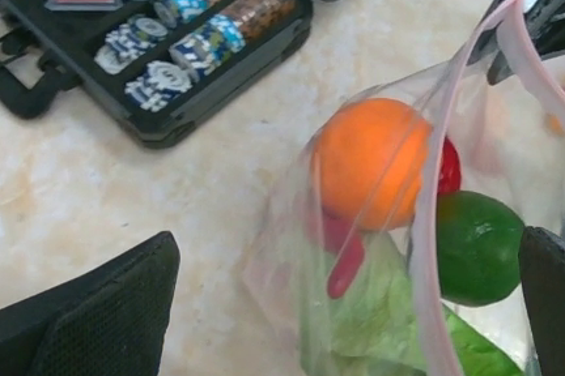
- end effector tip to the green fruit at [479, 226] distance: 14.9 cm
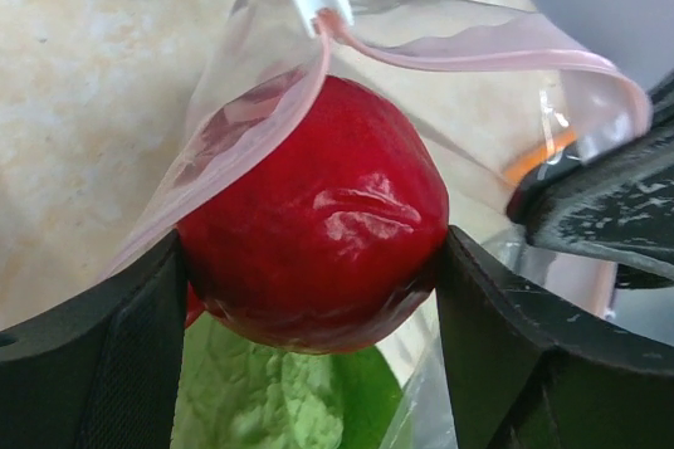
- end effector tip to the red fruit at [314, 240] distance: 3.8 cm
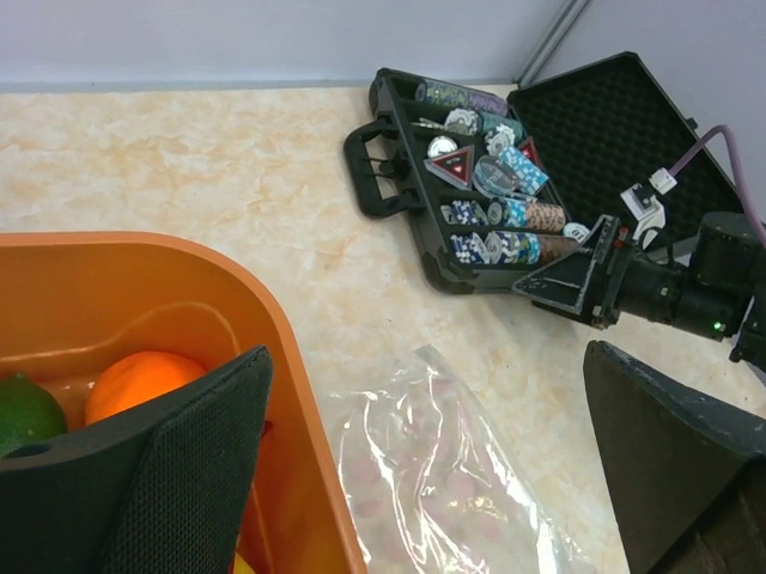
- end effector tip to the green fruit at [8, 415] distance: 26.3 cm
